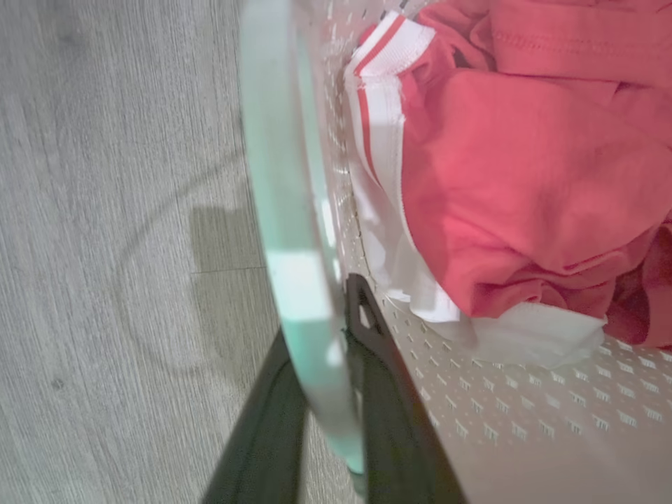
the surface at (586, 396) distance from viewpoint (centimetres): 17.1
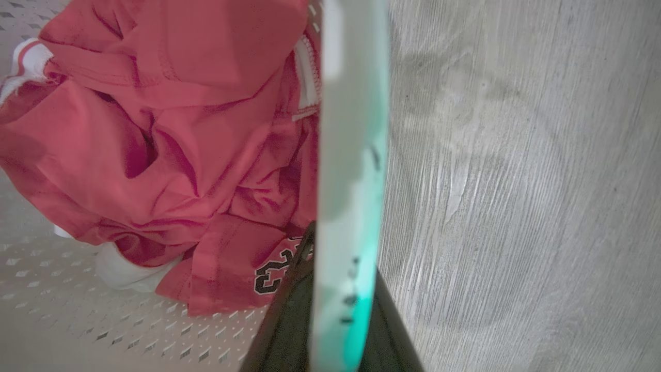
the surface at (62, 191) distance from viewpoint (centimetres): 19.4
